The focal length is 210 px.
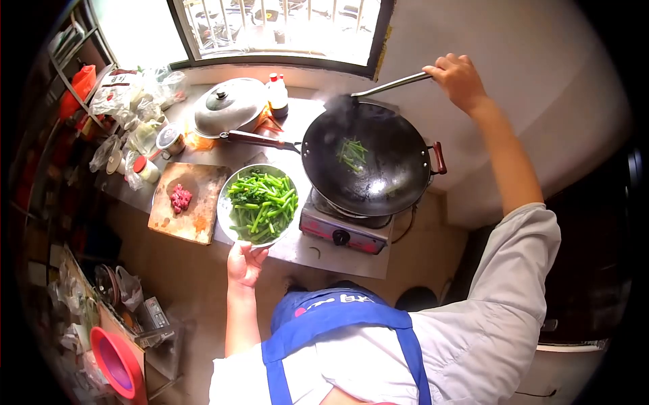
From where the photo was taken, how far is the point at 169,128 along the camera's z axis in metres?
0.687

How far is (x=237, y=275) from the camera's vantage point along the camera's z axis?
1.232 feet

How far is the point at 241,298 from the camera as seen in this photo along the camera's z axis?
0.372 m

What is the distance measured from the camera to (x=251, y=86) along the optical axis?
26.93 inches

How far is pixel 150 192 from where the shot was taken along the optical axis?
679mm

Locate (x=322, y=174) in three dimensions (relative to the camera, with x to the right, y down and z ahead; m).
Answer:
(-0.006, -0.068, 0.533)

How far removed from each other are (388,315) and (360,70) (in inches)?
35.30

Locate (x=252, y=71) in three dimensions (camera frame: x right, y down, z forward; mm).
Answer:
(-351, -629, 819)

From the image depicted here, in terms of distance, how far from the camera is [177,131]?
702 mm

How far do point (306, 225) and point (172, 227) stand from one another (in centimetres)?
52.8

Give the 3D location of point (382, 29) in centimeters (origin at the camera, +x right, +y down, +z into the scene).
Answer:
(21.1, -62.6, 54.0)

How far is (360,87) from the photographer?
0.818 metres

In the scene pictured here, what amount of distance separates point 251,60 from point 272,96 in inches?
12.10

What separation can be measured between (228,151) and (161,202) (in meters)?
0.367

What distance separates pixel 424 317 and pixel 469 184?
5.328 ft

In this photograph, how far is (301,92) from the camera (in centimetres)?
86.4

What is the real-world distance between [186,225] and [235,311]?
45.6 centimetres

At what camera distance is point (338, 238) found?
2.014 feet
